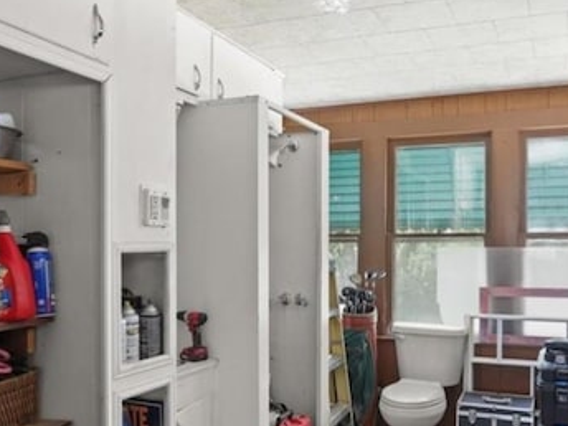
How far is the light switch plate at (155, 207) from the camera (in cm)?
181.6
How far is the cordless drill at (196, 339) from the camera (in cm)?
255.7
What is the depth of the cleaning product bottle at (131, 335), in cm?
177.1
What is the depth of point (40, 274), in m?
1.593
